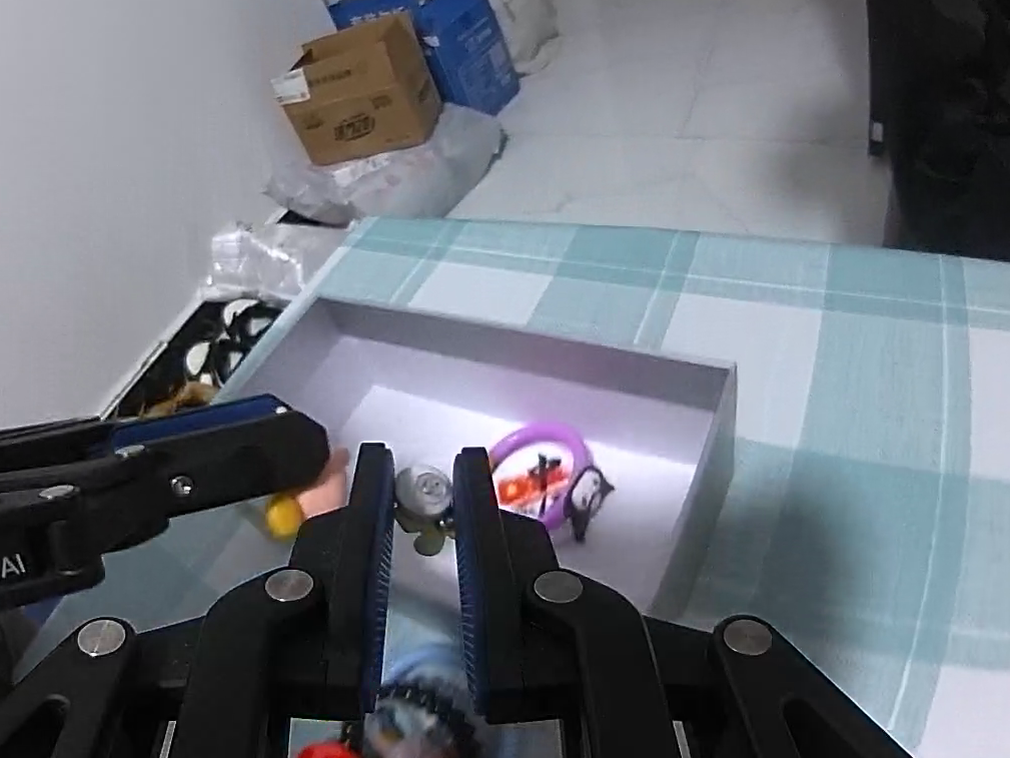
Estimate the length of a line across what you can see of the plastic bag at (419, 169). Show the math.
Real span ≈ 44.6 cm
Endpoints: (298, 213), (503, 140)
Apparent span = √((503 - 298)² + (213 - 140)²) = 218 px
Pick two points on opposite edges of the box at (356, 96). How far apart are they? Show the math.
Real span ≈ 29.0 cm
Endpoints: (291, 121), (427, 69)
Apparent span = √((427 - 291)² + (121 - 69)²) = 146 px
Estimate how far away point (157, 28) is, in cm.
99.2
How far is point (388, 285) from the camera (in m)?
0.366
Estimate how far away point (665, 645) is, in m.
0.067
